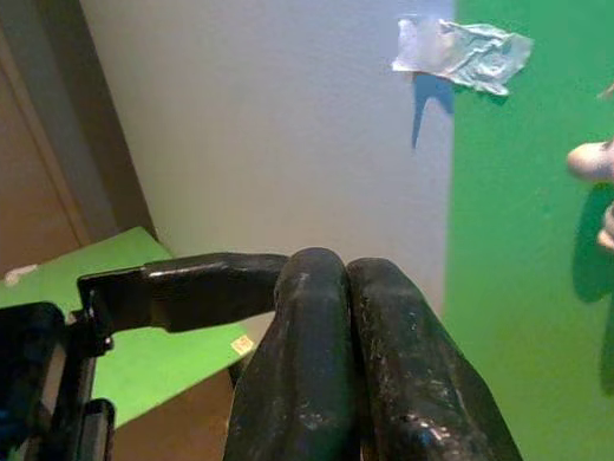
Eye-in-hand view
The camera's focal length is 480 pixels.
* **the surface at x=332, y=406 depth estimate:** 5.8 cm
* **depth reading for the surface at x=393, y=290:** 7.6 cm
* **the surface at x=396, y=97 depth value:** 24.6 cm
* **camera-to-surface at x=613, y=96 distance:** 15.4 cm
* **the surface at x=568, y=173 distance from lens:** 17.6 cm
